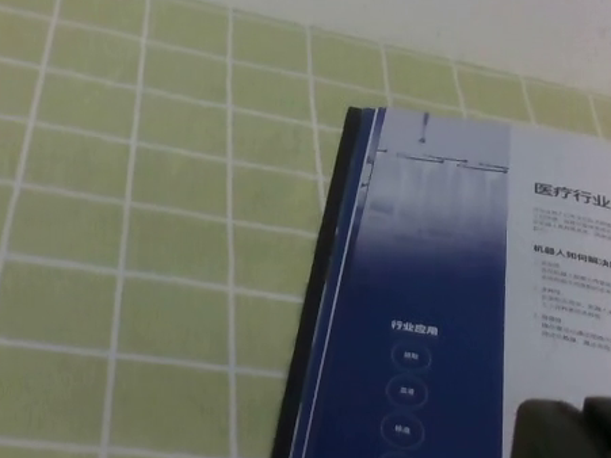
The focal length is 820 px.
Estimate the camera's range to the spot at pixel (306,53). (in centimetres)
59.5
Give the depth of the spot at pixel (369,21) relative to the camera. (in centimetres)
60.9
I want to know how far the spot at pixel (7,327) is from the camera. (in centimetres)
35.7
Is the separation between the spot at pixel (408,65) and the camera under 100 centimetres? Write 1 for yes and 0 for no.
1
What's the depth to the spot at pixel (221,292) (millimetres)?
413
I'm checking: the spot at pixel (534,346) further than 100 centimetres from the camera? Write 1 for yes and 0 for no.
0
